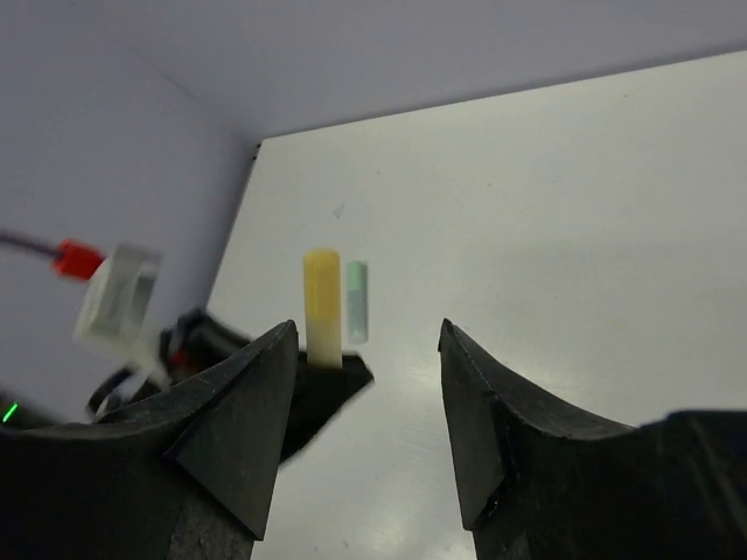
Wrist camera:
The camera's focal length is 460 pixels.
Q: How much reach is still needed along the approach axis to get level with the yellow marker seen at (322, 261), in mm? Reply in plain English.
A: Depth-wise, along the approach, the yellow marker seen at (322, 261) lies in front of the fingers by 111mm.
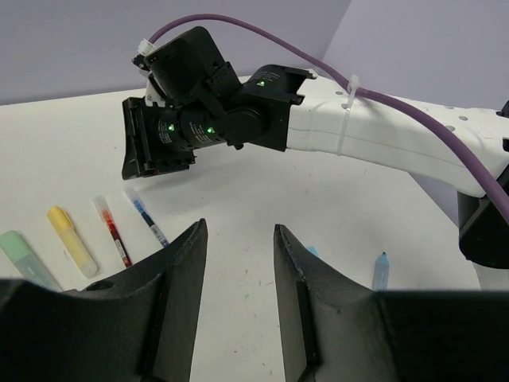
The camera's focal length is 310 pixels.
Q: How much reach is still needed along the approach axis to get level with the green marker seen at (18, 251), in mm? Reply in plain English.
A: Depth-wise, along the approach, the green marker seen at (18, 251) lies in front of the fingers by 112mm.
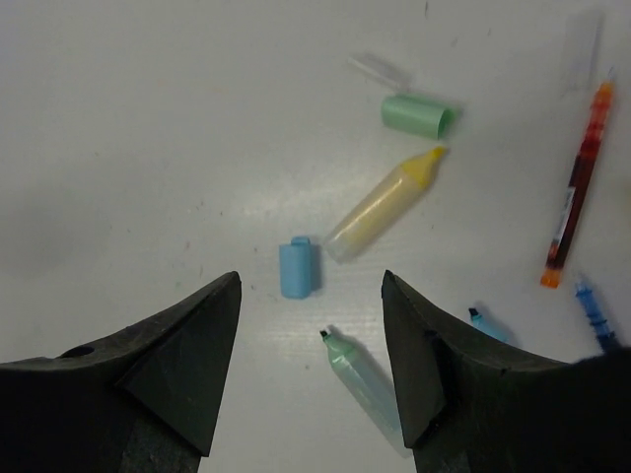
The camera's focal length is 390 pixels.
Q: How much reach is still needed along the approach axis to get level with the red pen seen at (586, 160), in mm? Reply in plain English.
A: Depth-wise, along the approach, the red pen seen at (586, 160) lies in front of the fingers by 86mm.
